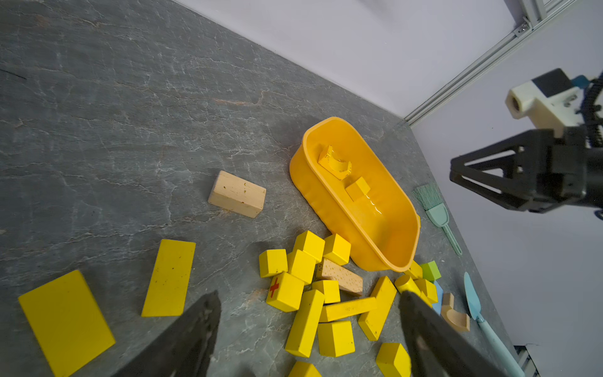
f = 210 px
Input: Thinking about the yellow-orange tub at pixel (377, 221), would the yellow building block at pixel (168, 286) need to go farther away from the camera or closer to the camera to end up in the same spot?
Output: farther
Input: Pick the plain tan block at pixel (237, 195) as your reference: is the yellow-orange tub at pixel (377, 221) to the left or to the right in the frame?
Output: right
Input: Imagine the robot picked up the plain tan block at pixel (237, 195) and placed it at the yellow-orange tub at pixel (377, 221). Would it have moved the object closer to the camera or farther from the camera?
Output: farther
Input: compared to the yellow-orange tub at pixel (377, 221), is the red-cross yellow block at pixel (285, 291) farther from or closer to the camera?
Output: closer
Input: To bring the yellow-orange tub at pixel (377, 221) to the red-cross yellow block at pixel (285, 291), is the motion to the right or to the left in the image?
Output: left
